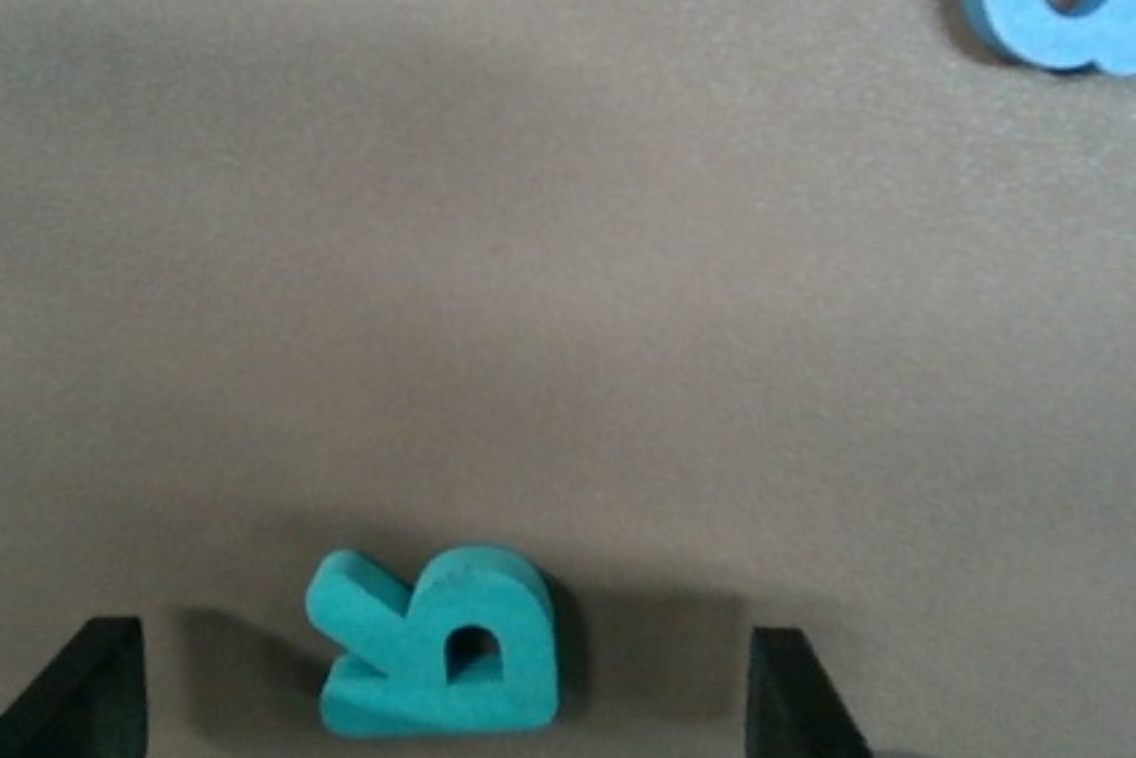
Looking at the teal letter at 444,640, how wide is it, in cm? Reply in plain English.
To grasp the teal letter at 444,640, the gripper must open about 3.0cm.
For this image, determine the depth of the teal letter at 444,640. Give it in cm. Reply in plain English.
The distance between the lens and the teal letter at 444,640 is 14.3cm.
